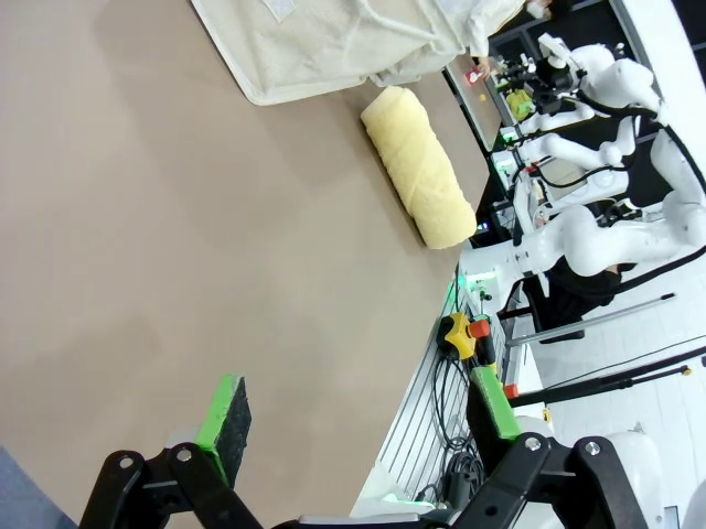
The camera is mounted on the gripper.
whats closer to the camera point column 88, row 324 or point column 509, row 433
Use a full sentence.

When point column 88, row 324 and point column 509, row 433 are compared by distance to the camera, the closer is point column 509, row 433.

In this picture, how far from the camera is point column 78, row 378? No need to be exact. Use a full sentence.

From where the picture was taken, point column 78, row 378 is about 7 in away.

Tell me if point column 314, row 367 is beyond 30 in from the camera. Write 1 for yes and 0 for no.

0

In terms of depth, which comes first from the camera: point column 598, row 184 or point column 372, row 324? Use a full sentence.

Between point column 598, row 184 and point column 372, row 324, the one closer to the camera is point column 372, row 324.

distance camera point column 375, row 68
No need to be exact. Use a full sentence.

Point column 375, row 68 lies at roughly 17 in from the camera.

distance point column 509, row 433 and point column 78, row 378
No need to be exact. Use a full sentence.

The direct distance between point column 509, row 433 and point column 78, row 378 works out to 8 in.

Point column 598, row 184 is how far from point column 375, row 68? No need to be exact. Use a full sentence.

Point column 375, row 68 and point column 598, row 184 are 149 in apart.

